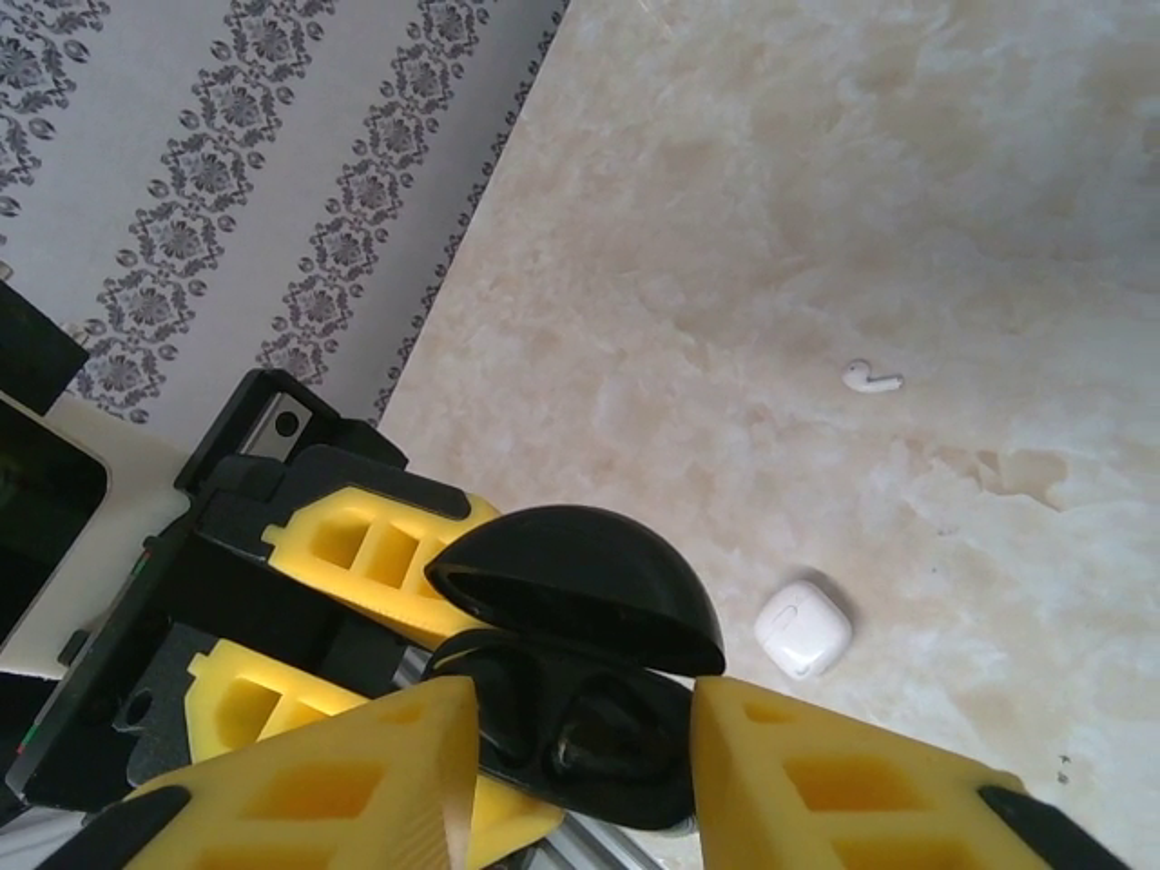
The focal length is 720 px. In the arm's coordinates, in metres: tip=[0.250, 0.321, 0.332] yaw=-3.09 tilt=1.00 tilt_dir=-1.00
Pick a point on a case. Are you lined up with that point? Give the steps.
Case: pixel (608, 725)
Where the gripper would land, going straight down: (602, 712)
Offset right in the picture ≈ 0.001 m
Offset up in the picture ≈ -0.001 m
Picture right, in the arm's axes = (cos(yaw), sin(yaw)) = (cos(-3.09), sin(-3.09)) = (-0.999, -0.052)
Picture up, in the arm's axes = (-sin(yaw), cos(yaw)) = (0.052, -0.999)
Move = offset right · picture right + offset up · picture up = 0.001 · (-0.999, -0.052) + (-0.001) · (0.052, -0.999) = (-0.001, 0.001) m
New position = tip + move = (0.250, 0.321) + (-0.001, 0.001) = (0.249, 0.322) m
Distance to move = √((-0.001)² + 0.001²) = 0.001 m
Lined up (within 0.02 m)? 0.001 < 0.02, so yes
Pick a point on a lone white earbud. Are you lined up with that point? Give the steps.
Lone white earbud: pixel (867, 383)
Where the gripper would land, going straight down: (602, 712)
Offset right in the picture ≈ -0.032 m (measured parallel to the ground, though from here the point appears right of the landing spot)
Offset up in the picture ≈ 0.179 m
Picture right, in the arm's axes = (cos(yaw), sin(yaw)) = (cos(-3.09), sin(-3.09)) = (-0.999, -0.052)
Picture up, in the arm's axes = (-sin(yaw), cos(yaw)) = (0.052, -0.999)
Move = offset right · picture right + offset up · picture up = -0.032 · (-0.999, -0.052) + 0.179 · (0.052, -0.999) = (0.041, -0.177) m
New position = tip + move = (0.250, 0.321) + (0.041, -0.177) = (0.291, 0.144) m
Distance to move = √(0.041² + (-0.177)²) = 0.182 m
Lined up (within 0.02 m)? 0.182 ≥ 0.02, so no
